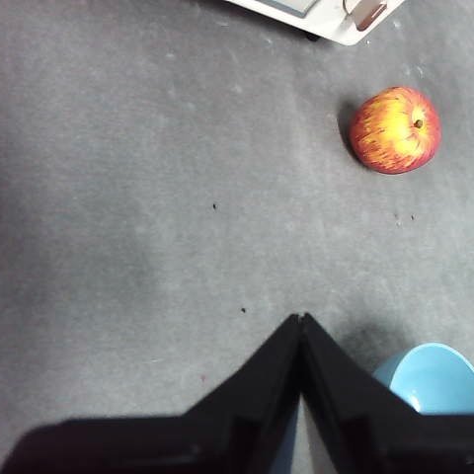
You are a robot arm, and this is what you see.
In this image, should the gripper shift left or right to narrow the gap between itself and the apple?

right

Moving left or right — which one takes the gripper toward the blue bowl at (429, 375)?

right

In the image, going from the apple to the blue bowl at (429, 375), is the direction up or down?

down

